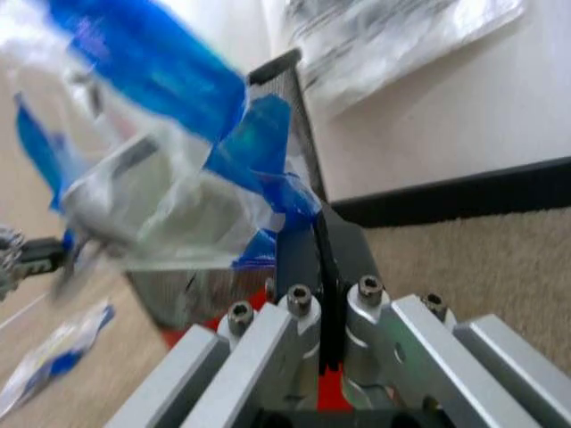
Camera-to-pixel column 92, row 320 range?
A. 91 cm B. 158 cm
A. 91 cm
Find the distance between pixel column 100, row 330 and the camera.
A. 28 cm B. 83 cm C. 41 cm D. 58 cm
B. 83 cm
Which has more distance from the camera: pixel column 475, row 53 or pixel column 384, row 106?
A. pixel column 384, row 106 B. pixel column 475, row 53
A. pixel column 384, row 106
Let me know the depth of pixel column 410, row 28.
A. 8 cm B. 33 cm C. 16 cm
B. 33 cm
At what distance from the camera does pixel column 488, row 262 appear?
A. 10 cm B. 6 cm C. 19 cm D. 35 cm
D. 35 cm
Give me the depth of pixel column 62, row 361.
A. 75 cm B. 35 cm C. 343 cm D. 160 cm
A. 75 cm
